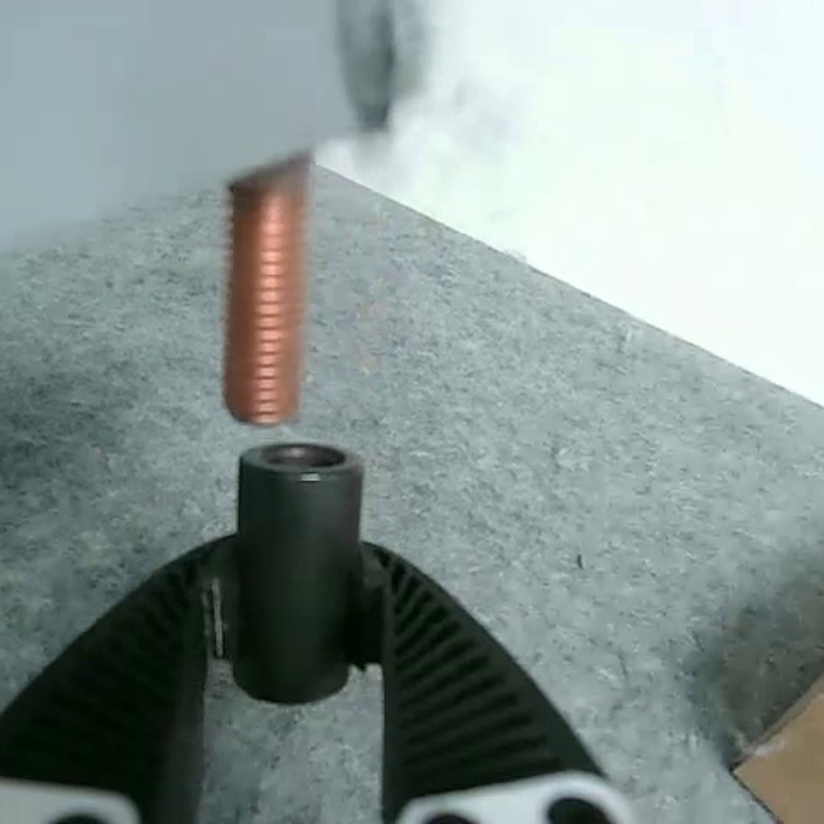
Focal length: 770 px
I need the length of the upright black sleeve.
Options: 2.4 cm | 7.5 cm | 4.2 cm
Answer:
4.2 cm
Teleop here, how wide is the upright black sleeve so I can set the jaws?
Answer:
2.0 cm
